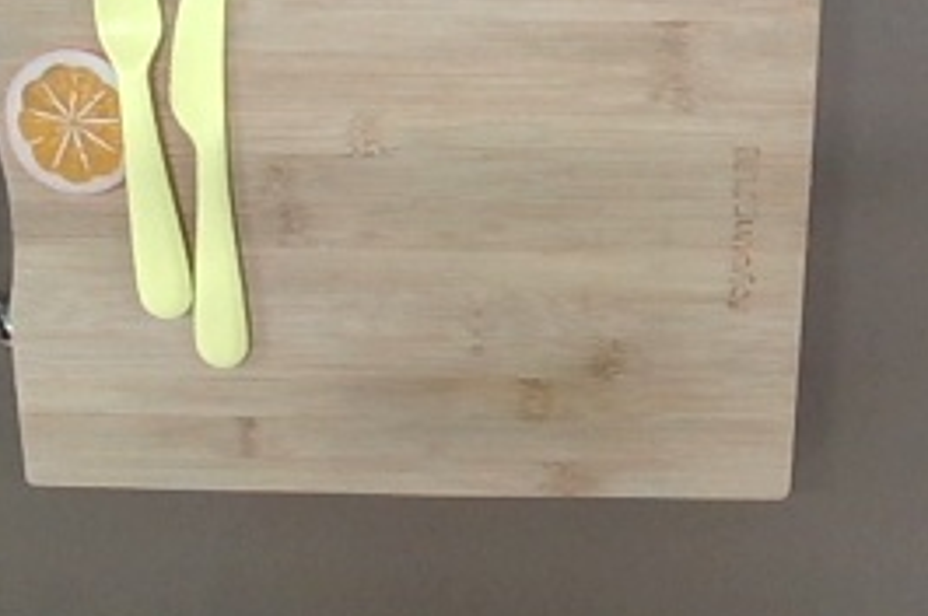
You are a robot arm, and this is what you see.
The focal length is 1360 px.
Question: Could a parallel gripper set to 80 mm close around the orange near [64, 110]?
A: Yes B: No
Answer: A: Yes

